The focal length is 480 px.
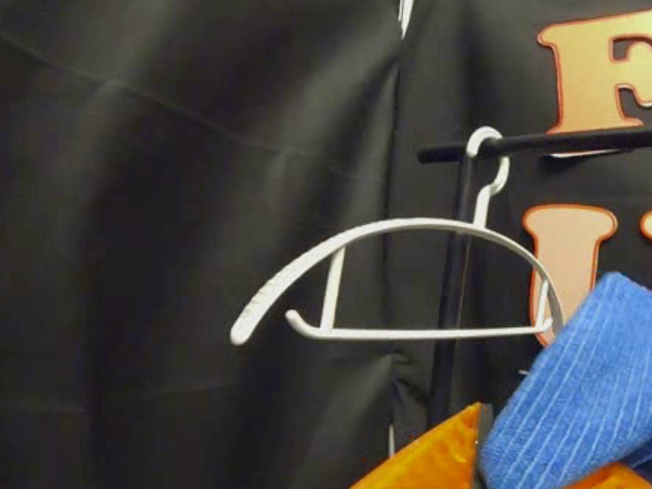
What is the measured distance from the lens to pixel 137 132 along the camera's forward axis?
499 mm

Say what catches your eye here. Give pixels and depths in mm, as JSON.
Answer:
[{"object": "upright post", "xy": [452, 300], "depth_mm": 360}]

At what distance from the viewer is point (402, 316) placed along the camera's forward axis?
88.9 cm

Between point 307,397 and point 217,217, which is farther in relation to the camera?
point 307,397

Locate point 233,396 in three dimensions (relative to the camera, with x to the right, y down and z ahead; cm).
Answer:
(-14.9, 24.4, 64.7)

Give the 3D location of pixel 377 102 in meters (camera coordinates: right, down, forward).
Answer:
(0.093, -0.319, 0.908)

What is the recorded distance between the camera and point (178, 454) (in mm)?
556

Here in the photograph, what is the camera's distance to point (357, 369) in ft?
2.90

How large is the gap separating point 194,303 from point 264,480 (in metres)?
0.35

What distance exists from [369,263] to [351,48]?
0.47 metres

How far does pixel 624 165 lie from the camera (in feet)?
2.01

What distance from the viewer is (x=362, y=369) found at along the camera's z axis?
0.89m

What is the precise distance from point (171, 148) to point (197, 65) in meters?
0.12

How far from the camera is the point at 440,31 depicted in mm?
902

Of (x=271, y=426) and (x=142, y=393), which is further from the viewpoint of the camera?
(x=271, y=426)

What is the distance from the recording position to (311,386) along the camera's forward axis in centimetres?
79.5

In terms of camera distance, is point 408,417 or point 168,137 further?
point 408,417

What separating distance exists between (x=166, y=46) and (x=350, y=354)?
649mm
